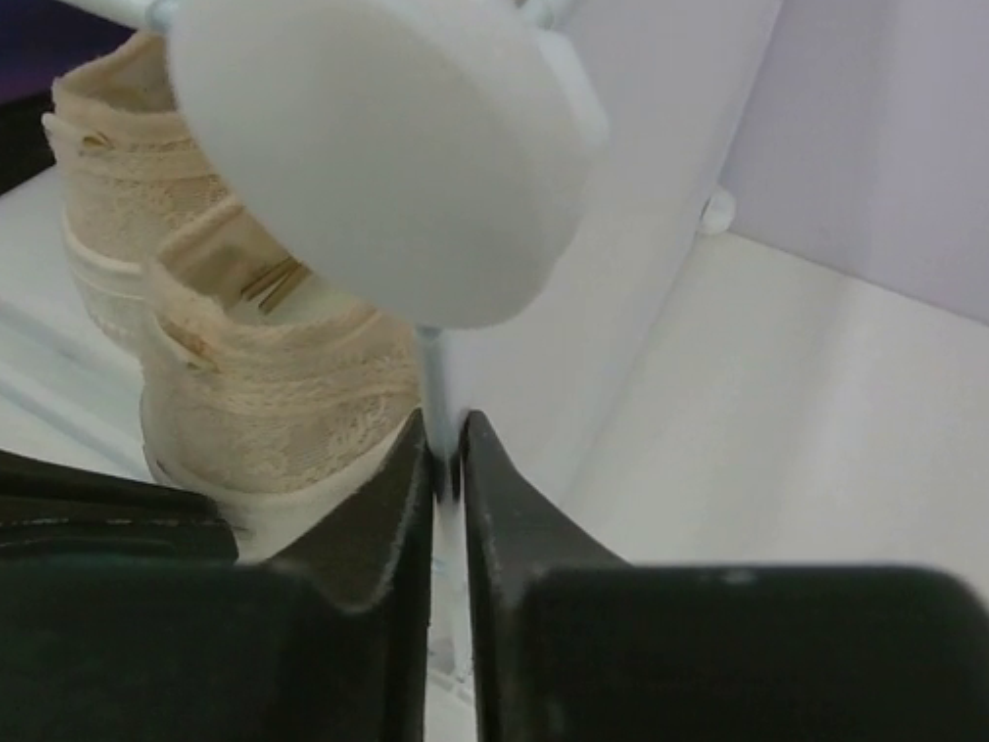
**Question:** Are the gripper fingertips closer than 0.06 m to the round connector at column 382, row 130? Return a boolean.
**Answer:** False

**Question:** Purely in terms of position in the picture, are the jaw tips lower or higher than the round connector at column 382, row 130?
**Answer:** Lower

